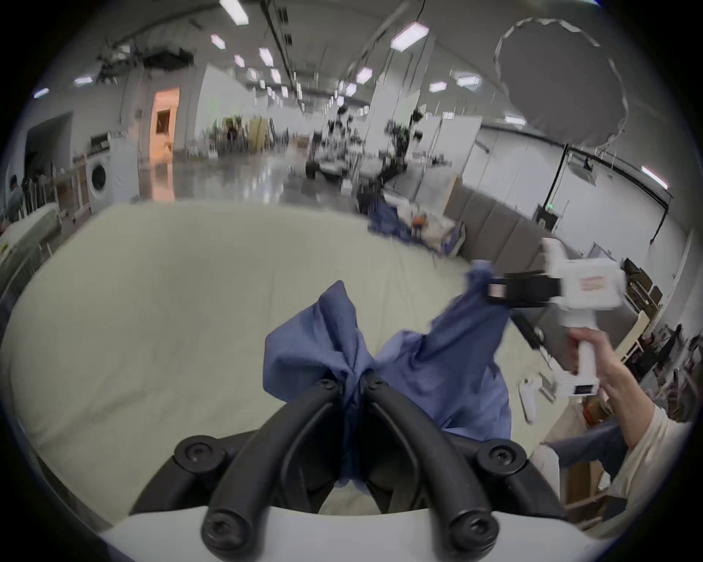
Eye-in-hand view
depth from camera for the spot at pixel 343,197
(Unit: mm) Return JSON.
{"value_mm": 3100}
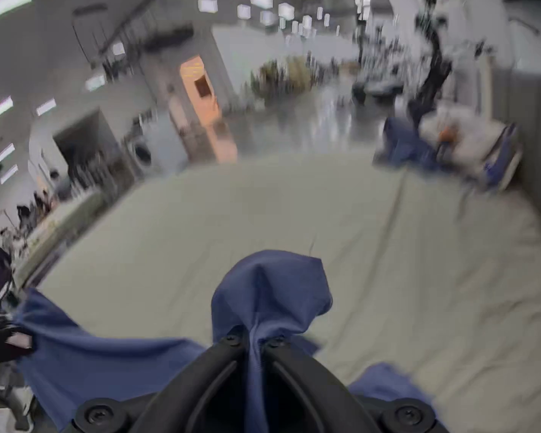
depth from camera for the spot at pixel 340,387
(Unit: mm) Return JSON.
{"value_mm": 56}
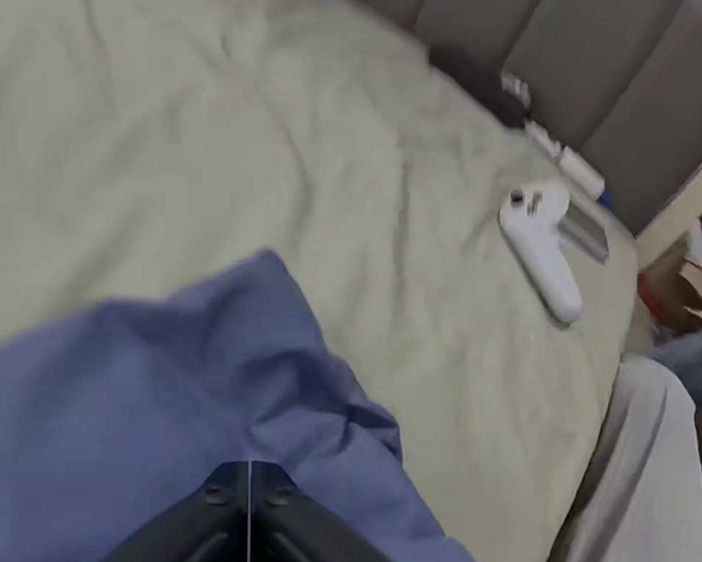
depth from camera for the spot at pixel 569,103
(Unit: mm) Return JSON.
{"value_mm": 523}
